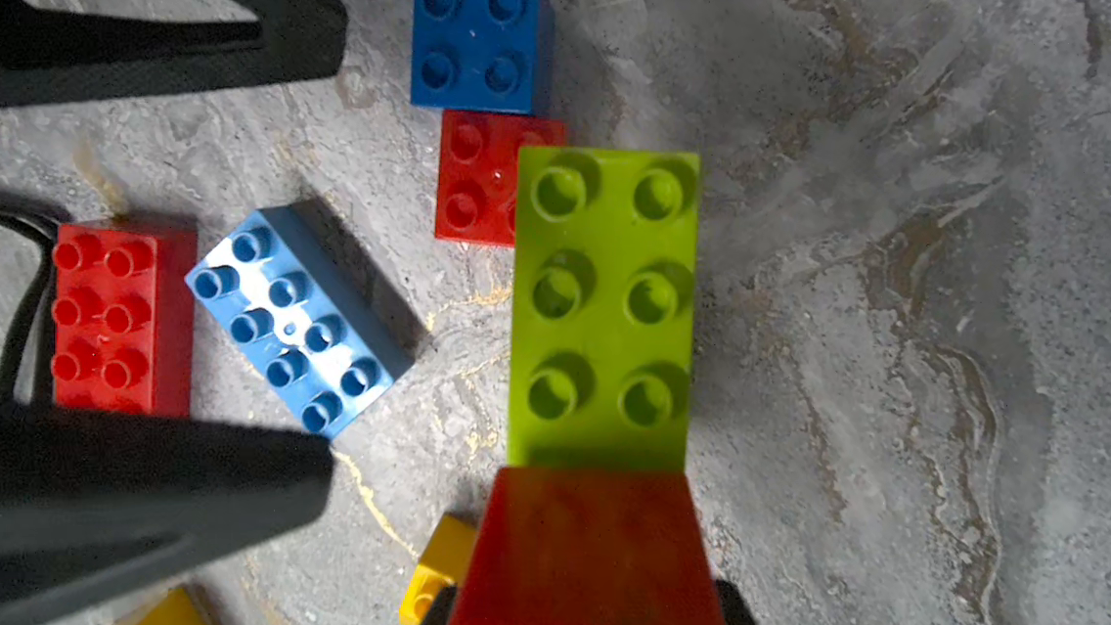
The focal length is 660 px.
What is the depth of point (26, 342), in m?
0.224
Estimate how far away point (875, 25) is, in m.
0.195
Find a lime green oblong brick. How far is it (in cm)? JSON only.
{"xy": [604, 206], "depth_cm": 11.2}
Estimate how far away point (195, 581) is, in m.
0.230
